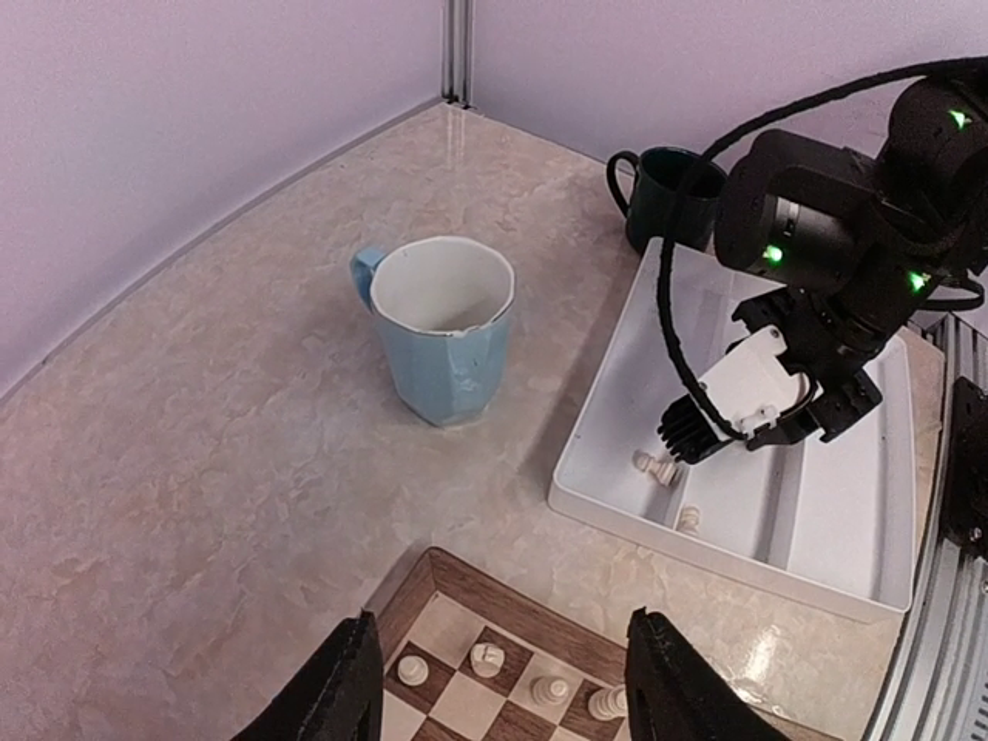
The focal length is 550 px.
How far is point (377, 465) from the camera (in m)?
0.359
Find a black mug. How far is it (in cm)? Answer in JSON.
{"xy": [659, 169], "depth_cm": 48.1}
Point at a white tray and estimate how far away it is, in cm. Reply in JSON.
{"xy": [808, 524], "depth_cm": 34.1}
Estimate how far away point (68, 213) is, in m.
0.377
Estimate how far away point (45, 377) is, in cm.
38.2
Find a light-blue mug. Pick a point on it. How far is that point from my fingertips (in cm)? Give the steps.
Where the fingertips would meet: pixel (502, 641), depth ≈ 9.4 cm
Light-blue mug: pixel (437, 294), depth ≈ 35.4 cm
Ahead = object depth − fingertip depth = 35.4 − 9.4 = 26.0 cm
Right of the fingertips ≈ -3.9 cm
Down from the fingertips ≈ -10.1 cm
Total distance = √(ahead² + right² + down²) = √(26.0² + (-3.9)² + (-10.1)²) = 28.2 cm
